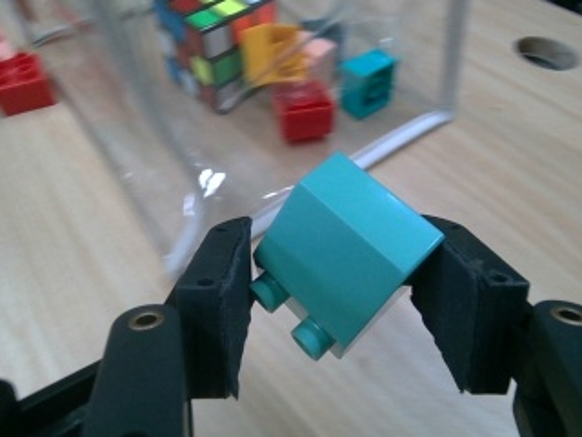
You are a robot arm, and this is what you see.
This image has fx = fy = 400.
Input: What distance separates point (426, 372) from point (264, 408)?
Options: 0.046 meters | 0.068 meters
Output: 0.068 meters
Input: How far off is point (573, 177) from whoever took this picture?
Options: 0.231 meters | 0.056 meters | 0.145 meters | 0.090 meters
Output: 0.231 meters
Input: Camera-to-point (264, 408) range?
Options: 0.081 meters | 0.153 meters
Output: 0.153 meters
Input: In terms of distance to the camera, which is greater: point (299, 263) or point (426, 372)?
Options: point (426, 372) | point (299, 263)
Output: point (426, 372)
